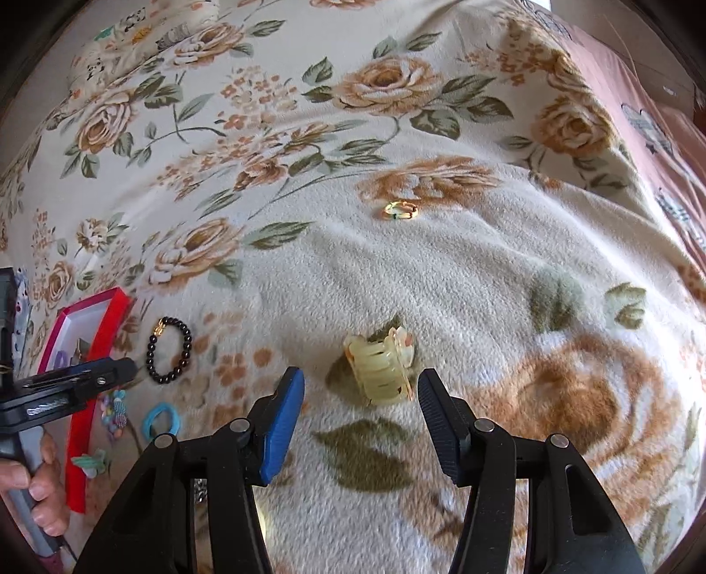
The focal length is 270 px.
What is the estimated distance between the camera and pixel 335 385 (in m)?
0.148

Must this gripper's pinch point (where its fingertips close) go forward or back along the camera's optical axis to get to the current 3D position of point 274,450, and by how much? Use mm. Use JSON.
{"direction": "back", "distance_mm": 58}

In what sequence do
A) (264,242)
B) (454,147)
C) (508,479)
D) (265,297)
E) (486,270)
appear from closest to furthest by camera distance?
(508,479) < (486,270) < (265,297) < (264,242) < (454,147)

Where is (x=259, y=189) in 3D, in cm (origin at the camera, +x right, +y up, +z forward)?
(-13.0, 14.9, 31.9)

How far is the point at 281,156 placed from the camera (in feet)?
1.187

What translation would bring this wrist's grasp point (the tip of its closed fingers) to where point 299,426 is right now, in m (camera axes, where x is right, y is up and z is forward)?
(-0.033, -0.031, 0.006)

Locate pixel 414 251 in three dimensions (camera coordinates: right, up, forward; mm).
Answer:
(41, 37, 192)

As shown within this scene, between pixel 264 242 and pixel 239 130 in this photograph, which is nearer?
pixel 264 242

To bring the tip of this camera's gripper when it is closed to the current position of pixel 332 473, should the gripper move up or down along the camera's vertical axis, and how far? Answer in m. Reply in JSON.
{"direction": "down", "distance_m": 0.048}

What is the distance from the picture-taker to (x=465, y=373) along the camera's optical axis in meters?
0.134

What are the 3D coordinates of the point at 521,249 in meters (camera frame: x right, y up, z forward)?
(0.123, 0.040, 0.176)

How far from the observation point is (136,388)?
17.6 centimetres

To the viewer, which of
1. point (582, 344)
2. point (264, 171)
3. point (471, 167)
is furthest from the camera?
point (264, 171)

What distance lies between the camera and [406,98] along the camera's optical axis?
358mm

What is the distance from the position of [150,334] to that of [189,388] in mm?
98

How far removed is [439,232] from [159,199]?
1.651 ft

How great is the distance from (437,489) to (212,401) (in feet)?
0.486

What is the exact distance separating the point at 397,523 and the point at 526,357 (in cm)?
11.0

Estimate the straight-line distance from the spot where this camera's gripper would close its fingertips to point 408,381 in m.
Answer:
0.026

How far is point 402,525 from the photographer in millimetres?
91

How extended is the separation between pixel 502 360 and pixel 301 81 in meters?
0.504

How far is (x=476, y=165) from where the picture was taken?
10.65 inches

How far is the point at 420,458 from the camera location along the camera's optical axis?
0.111 metres

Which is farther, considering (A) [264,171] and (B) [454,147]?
(A) [264,171]

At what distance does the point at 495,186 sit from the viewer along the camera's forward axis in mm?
237

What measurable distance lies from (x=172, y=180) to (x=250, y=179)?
0.690ft

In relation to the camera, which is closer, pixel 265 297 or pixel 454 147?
pixel 265 297
